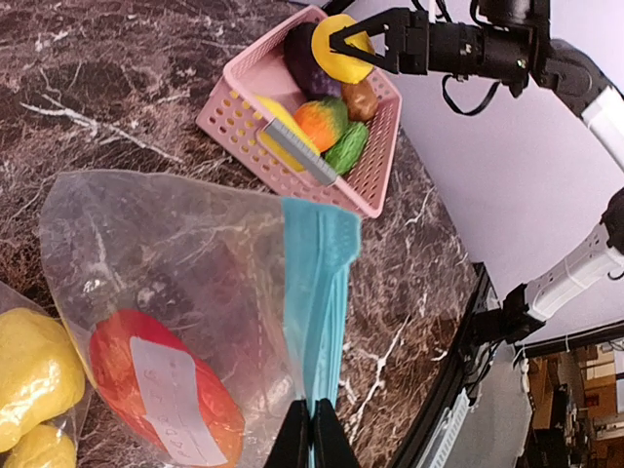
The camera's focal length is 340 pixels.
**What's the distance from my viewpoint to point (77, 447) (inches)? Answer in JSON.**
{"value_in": 5.9}

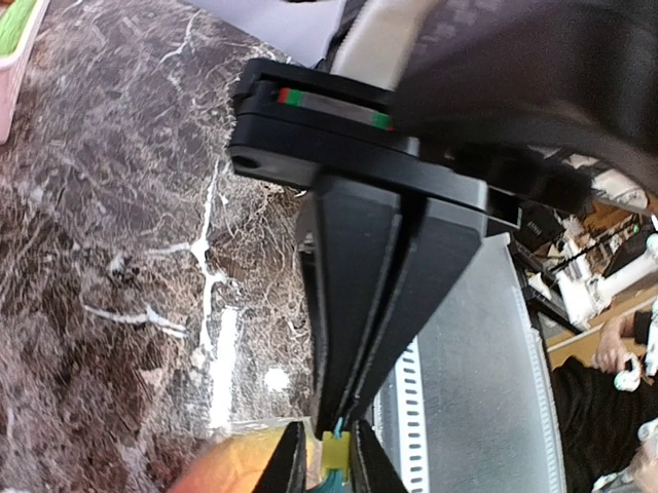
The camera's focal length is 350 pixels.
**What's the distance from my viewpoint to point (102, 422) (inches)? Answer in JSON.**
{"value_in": 6.2}

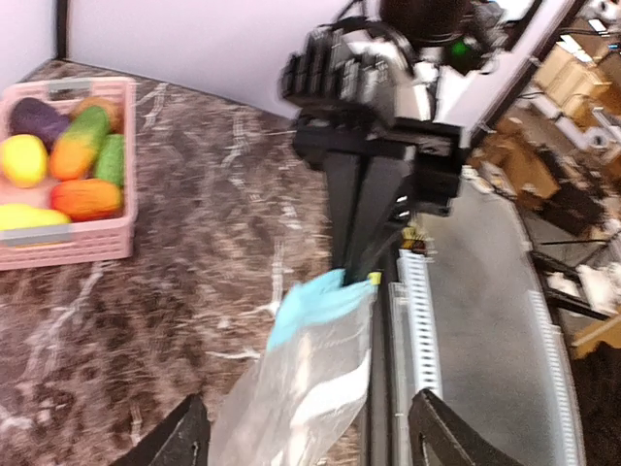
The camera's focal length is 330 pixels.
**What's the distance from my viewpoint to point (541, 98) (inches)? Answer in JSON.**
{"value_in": 22.5}

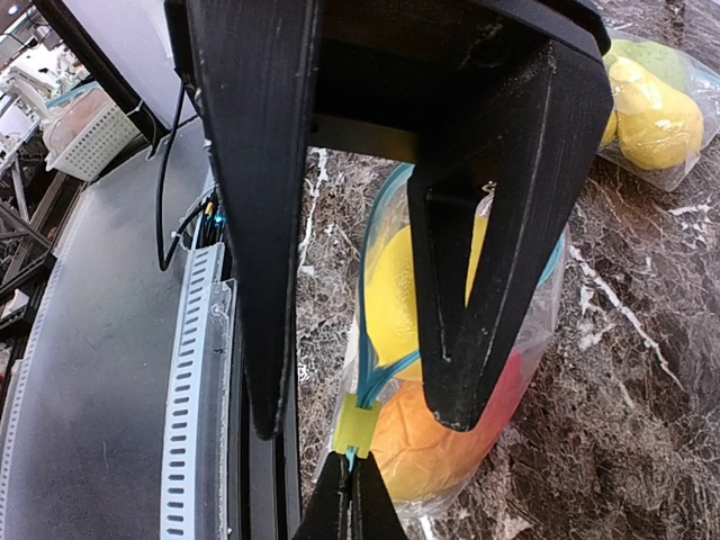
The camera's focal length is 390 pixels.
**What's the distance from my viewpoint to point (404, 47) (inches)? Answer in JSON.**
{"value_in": 2.6}

